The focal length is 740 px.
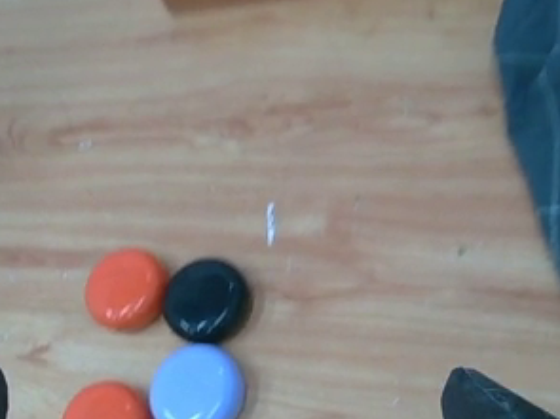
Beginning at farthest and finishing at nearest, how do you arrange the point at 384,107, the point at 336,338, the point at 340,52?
the point at 340,52 → the point at 384,107 → the point at 336,338

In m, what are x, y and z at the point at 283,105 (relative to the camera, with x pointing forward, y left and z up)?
(0.465, -0.002, 0.063)

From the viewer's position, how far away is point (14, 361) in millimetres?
427

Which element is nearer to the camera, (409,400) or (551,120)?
(409,400)

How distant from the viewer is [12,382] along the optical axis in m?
0.420

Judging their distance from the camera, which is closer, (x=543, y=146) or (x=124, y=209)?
(x=543, y=146)

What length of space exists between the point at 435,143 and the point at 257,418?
180 millimetres

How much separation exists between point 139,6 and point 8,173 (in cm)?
15.6

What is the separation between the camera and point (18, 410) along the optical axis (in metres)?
0.409

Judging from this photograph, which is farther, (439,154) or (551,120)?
(439,154)

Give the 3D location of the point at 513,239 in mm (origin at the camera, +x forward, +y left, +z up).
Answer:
(375, -117, -16)

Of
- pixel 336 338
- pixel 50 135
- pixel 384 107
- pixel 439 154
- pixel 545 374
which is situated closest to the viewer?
pixel 545 374

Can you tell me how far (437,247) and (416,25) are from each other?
0.154 m

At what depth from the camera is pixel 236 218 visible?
1.419ft

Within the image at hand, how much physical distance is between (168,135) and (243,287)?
0.138 metres

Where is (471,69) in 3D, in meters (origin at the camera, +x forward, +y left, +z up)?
(0.437, -0.109, 0.079)

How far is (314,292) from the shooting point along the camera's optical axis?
392 mm

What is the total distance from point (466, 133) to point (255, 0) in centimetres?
18.5

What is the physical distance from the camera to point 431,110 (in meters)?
0.430

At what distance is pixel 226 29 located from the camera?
515 mm

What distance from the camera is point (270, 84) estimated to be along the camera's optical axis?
1.567 ft

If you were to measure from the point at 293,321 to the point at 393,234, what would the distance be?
71 mm

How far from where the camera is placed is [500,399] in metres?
0.126
